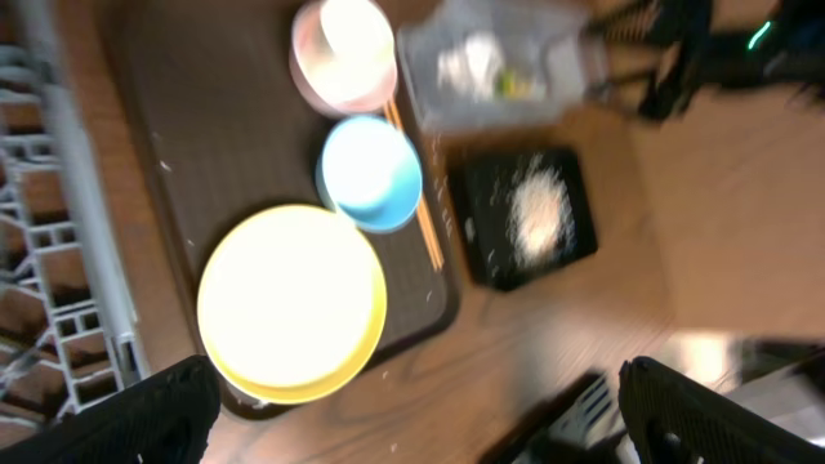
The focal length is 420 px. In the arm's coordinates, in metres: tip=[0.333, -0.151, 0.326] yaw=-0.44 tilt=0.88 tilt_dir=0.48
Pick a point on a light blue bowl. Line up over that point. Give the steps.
Light blue bowl: at (368, 172)
Going straight down, the gripper lands at: (184, 332)
Offset right in the picture ≈ 0.170 m
Offset up in the picture ≈ 0.179 m
Picture right, in the arm's axes = (cos(yaw), sin(yaw)) = (cos(-0.44), sin(-0.44)) = (0.905, -0.426)
Picture up, in the arm's axes = (-sin(yaw), cos(yaw)) = (0.426, 0.905)
Move = offset right · picture right + offset up · picture up = 0.170 · (0.905, -0.426) + 0.179 · (0.426, 0.905) = (0.230, 0.090) m
New position = tip + move = (0.333, -0.151) + (0.230, 0.090) = (0.563, -0.061) m
Distance to move = √(0.230² + 0.090²) = 0.247 m
Lined up already (within 0.02 m)? 0.247 ≥ 0.02, so no
